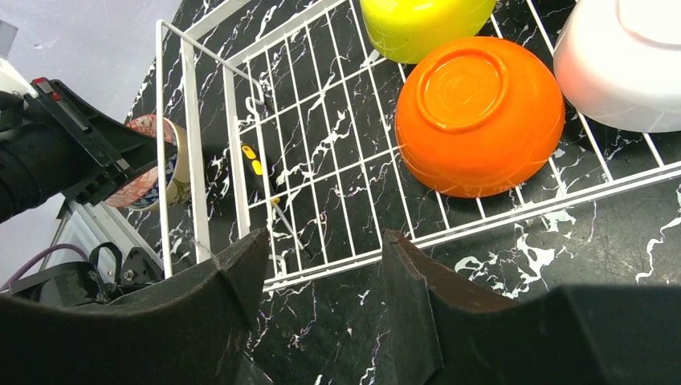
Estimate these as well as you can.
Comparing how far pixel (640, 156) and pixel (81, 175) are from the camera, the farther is pixel (81, 175).
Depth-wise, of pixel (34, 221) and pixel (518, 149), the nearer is pixel (518, 149).
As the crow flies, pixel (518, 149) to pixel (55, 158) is 33.6 centimetres.
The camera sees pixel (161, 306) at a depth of 6.5 centimetres.
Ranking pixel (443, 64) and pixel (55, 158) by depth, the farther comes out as pixel (55, 158).
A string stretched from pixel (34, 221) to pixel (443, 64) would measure 70.4 centimetres.
